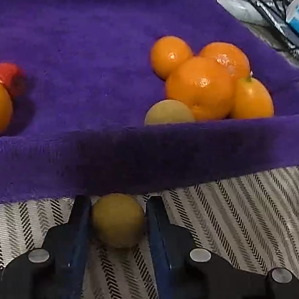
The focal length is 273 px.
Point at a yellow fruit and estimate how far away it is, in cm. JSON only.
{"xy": [169, 113], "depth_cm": 14.1}
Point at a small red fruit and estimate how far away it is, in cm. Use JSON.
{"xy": [7, 77], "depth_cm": 14.5}
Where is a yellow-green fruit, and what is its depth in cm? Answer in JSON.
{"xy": [118, 224], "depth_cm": 10.8}
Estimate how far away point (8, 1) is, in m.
0.22
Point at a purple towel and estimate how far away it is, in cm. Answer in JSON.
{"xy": [56, 22], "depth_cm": 22.9}
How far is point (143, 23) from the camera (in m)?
0.25
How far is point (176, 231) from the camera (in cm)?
9.0
